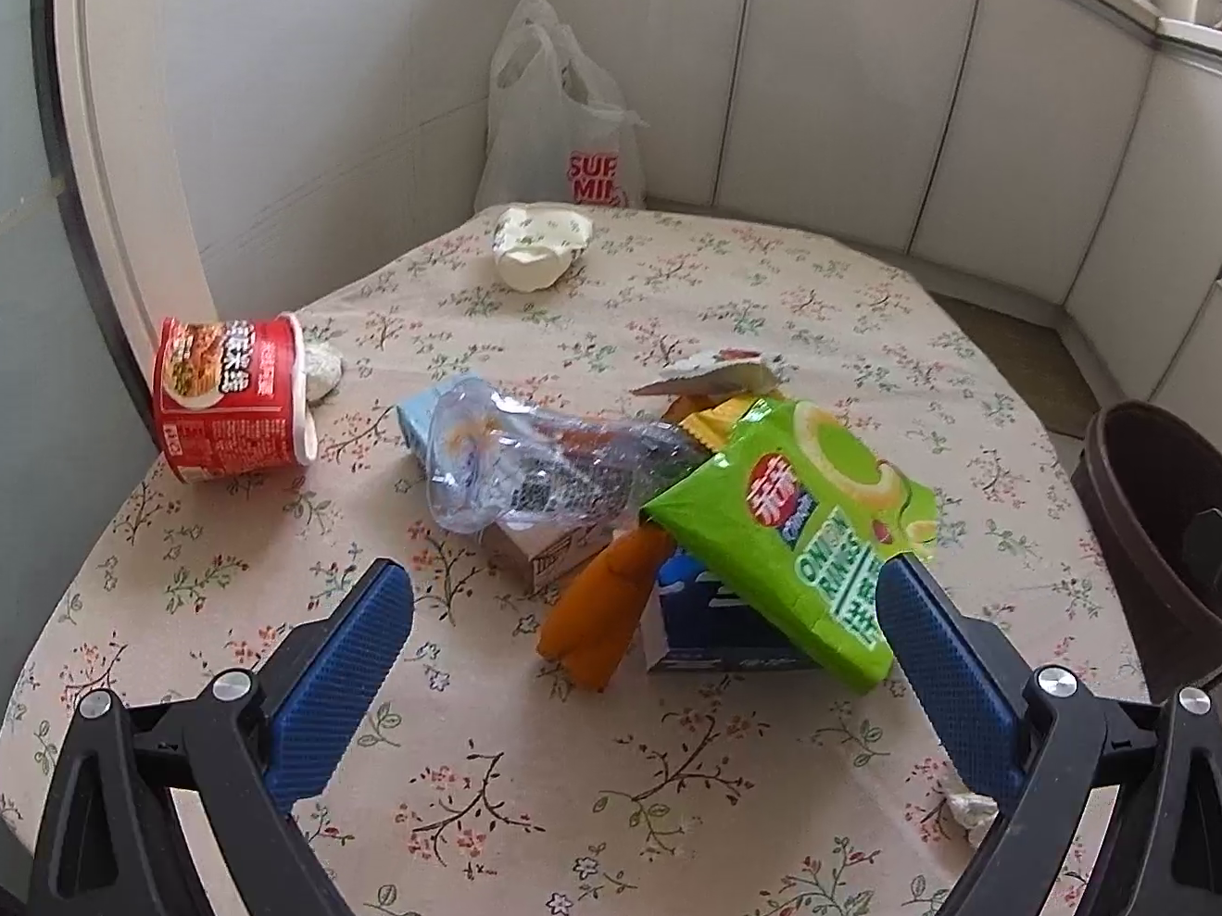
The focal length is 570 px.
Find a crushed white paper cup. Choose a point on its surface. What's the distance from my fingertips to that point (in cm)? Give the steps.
Where the fingertips would meet: at (645, 555), depth ≈ 13.1 cm
Crushed white paper cup: at (535, 247), depth ≈ 43.0 cm
Forward = object depth - fingertip depth = 43.0 - 13.1 = 29.9 cm
Right of the fingertips ≈ -8.6 cm
Down from the fingertips ≈ -15.9 cm
Straight-line distance = √(forward² + right² + down²) = √(29.9² + (-8.6)² + (-15.9)²) = 34.9 cm
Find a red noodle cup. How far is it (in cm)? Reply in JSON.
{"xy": [224, 395], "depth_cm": 22.3}
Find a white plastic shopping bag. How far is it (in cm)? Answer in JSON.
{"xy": [562, 134], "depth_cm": 81.4}
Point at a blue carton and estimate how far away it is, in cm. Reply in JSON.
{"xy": [711, 626], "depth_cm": 20.1}
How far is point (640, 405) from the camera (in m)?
0.349
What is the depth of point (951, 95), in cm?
80.6
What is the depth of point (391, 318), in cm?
39.7
